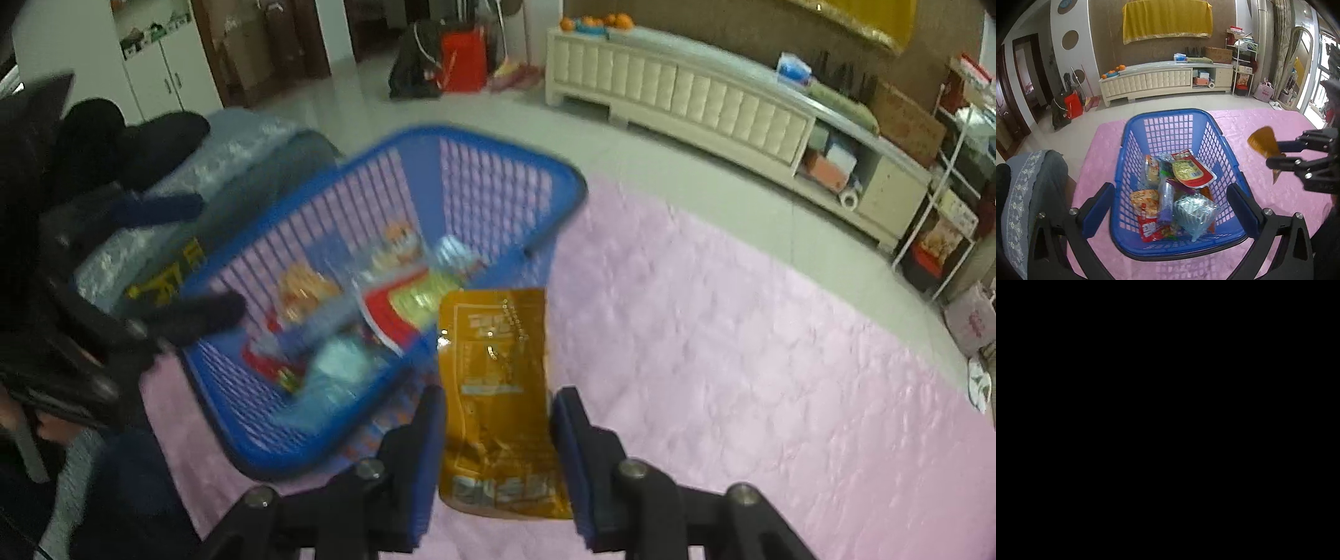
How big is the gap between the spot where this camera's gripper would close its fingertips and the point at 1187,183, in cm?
8.7

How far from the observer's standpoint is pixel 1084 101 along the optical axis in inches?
56.85

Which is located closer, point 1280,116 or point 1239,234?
point 1239,234

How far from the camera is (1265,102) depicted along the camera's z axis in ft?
4.576

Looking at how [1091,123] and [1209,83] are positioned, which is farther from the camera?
[1209,83]

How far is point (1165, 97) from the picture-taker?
4.715 feet

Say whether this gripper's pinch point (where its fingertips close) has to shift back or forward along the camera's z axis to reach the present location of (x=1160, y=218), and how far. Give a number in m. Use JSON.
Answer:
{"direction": "forward", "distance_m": 0.032}

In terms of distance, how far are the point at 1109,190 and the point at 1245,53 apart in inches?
70.44

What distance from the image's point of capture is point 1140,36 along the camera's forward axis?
109.0cm

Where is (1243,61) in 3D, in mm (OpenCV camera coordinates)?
(871, -990, 1160)

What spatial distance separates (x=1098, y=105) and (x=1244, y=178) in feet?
5.835

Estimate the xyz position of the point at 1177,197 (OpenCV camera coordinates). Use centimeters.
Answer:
(1.2, 8.2, 19.6)

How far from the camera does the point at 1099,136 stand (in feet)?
1.332

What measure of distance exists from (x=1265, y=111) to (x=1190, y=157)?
472 mm

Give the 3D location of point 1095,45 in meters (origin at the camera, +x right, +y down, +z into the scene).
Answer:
(-0.928, -1.238, 1.088)

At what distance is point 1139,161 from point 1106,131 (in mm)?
244

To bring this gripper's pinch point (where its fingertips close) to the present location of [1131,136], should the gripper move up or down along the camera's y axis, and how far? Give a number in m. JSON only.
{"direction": "up", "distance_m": 0.051}

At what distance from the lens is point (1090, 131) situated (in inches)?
43.85

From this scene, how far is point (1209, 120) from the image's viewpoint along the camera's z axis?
9.37 inches

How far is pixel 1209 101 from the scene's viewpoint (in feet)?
4.472

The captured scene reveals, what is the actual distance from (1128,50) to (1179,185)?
1683 mm

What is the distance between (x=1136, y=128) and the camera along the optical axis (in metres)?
0.258

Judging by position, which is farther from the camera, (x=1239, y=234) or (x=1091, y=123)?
(x=1091, y=123)

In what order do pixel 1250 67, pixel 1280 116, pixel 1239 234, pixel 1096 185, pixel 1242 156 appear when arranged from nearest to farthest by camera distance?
pixel 1239 234
pixel 1096 185
pixel 1242 156
pixel 1280 116
pixel 1250 67

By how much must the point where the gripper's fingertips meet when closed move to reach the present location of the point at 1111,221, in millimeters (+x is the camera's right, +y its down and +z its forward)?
(-63, 48, -15)

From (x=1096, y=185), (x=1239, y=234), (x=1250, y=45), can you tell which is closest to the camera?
(x=1239, y=234)

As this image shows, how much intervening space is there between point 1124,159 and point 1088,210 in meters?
0.126
